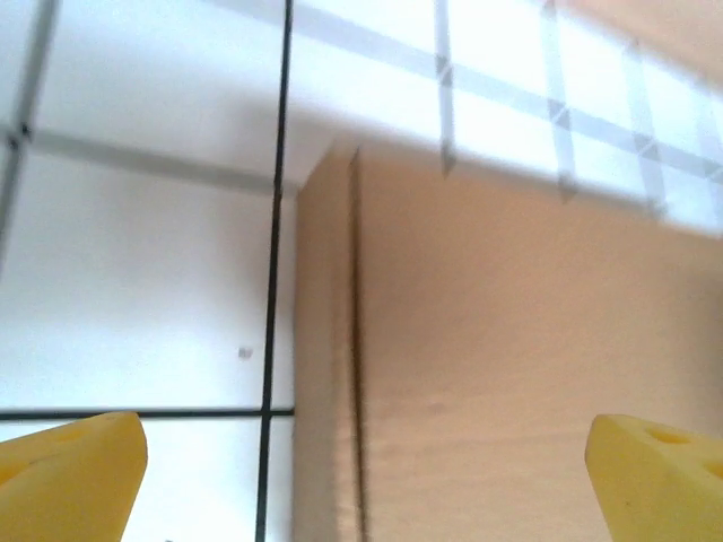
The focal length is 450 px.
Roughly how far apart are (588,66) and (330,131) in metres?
0.247

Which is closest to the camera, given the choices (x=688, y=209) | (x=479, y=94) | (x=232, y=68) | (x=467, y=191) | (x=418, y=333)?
(x=418, y=333)

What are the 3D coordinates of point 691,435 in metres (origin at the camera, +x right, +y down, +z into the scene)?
(0.060, 0.029, 0.080)

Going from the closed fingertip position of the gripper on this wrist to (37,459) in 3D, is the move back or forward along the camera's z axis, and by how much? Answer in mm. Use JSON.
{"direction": "back", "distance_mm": 23}

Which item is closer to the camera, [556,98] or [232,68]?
[232,68]

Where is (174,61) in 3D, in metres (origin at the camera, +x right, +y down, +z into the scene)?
(-0.084, -0.096, 0.201)

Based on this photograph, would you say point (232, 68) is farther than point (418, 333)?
Yes

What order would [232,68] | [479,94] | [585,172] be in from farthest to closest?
[585,172] > [479,94] > [232,68]

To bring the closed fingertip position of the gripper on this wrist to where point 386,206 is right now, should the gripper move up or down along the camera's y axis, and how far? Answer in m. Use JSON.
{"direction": "up", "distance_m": 0.060}

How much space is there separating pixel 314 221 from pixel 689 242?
0.224m

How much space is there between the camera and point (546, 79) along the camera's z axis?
0.321 meters

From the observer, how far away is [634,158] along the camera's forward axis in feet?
1.139

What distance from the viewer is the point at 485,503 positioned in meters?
0.162

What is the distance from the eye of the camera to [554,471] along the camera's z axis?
17.9 cm

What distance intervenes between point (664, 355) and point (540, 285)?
89 mm

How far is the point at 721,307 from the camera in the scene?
0.260 m

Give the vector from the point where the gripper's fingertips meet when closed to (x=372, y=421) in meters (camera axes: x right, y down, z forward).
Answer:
(0.003, 0.015, 0.055)

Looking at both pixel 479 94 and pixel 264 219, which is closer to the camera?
pixel 264 219

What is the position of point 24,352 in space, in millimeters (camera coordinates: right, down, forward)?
(-115, 27, 152)

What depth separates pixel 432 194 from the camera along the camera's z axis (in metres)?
0.181

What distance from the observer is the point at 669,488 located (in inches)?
2.81

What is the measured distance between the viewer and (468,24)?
0.297m

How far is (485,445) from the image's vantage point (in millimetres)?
167

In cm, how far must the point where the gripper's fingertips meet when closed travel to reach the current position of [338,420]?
5.7

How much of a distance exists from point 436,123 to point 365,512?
20.9 cm

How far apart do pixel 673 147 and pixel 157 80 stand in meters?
0.403

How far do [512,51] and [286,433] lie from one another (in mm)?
290
